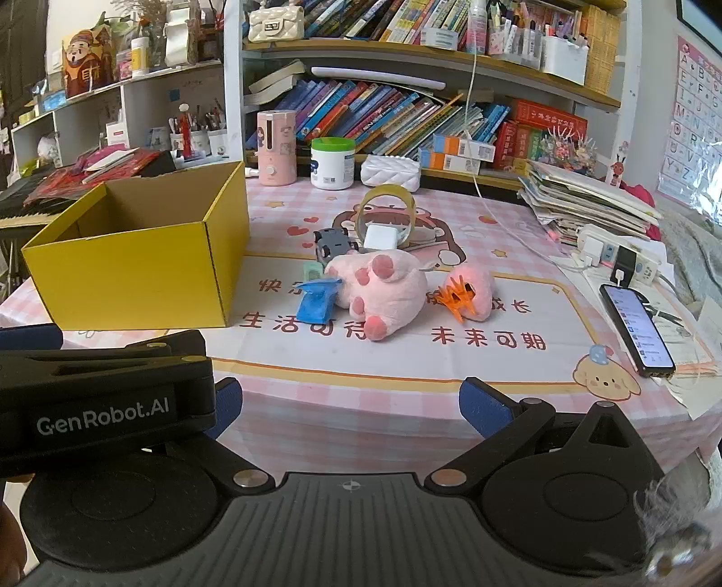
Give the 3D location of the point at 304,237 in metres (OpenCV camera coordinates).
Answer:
(-0.066, -0.094, 0.501)

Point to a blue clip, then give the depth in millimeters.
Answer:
(316, 300), 335 millimeters

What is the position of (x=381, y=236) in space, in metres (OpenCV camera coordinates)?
(0.044, -0.084, 0.443)

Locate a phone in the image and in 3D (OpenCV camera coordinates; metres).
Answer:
[636,323], at (0.388, 0.032, 0.329)

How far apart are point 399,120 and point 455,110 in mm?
143

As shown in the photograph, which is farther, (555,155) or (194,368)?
(555,155)

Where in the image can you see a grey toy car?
[332, 244]

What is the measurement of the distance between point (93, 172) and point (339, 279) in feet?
2.650

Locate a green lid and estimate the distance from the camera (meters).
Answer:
(332, 144), 0.621 meters

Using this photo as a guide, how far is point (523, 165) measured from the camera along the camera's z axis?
783mm

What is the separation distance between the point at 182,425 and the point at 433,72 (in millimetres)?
884

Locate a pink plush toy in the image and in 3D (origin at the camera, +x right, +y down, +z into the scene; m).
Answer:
(384, 294), at (0.033, -0.005, 0.311)

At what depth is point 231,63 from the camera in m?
0.596

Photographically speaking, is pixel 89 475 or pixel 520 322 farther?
pixel 520 322

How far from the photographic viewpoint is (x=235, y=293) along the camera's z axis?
0.381 meters

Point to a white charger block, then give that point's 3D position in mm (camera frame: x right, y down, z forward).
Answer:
(380, 238), at (43, -81, 441)

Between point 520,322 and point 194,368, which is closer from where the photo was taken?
point 194,368

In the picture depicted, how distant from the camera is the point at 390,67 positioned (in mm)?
678

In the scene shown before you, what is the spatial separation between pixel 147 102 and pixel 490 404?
1197mm

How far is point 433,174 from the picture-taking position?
28.51 inches

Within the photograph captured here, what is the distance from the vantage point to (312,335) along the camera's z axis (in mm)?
333

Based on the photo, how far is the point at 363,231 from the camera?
0.476 metres

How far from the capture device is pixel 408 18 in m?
0.566
